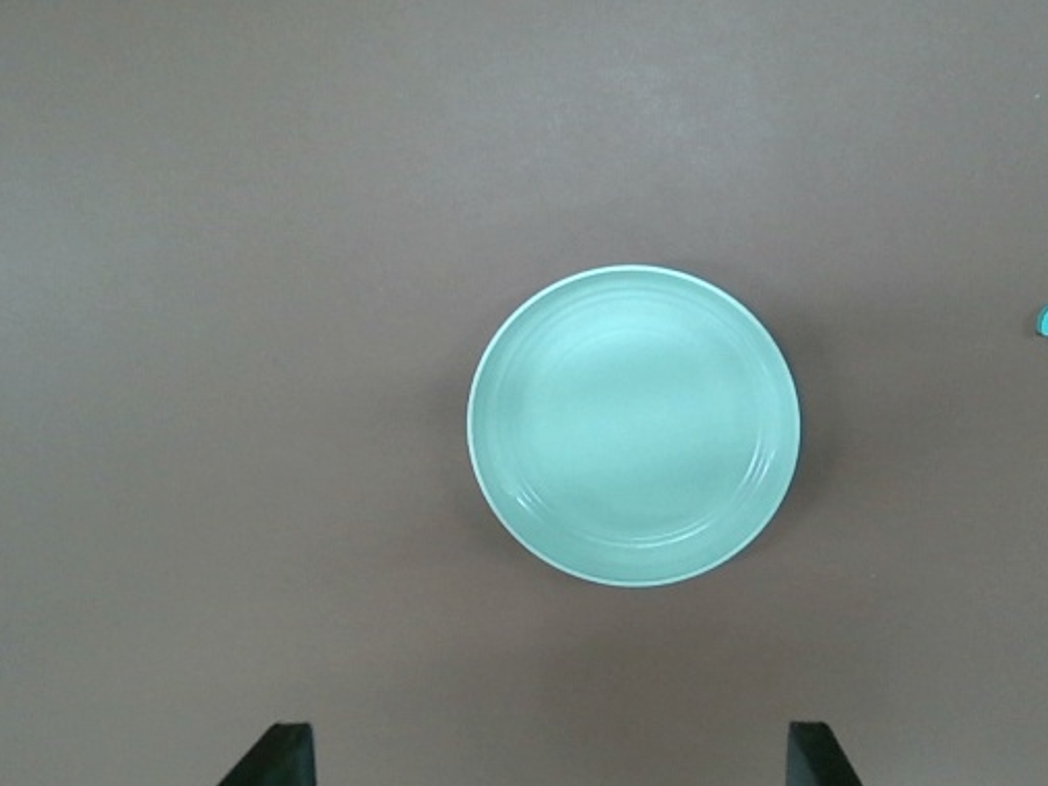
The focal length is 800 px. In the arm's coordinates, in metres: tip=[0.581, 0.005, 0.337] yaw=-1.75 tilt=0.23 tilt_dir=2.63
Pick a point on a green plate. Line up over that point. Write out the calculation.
Green plate: pixel (635, 408)
Going straight down, the gripper lands at: (627, 374)
Offset right in the picture ≈ 0.005 m
Offset up in the picture ≈ -0.021 m
Picture right, in the arm's axes = (cos(yaw), sin(yaw)) = (cos(-1.75), sin(-1.75)) = (-0.178, -0.984)
Picture up, in the arm's axes = (-sin(yaw), cos(yaw)) = (0.984, -0.178)
Move = offset right × picture right + offset up × picture up = 0.005 × (-0.178, -0.984) + (-0.021) × (0.984, -0.178) = (-0.022, -0.001) m
Goal = tip + move = (0.581, 0.005) + (-0.022, -0.001) = (0.559, 0.004) m
Distance to move = √((-0.022)² + (-0.001)²) = 0.022 m
Lined up already (within 0.02 m)? 0.022 ≥ 0.02, so no
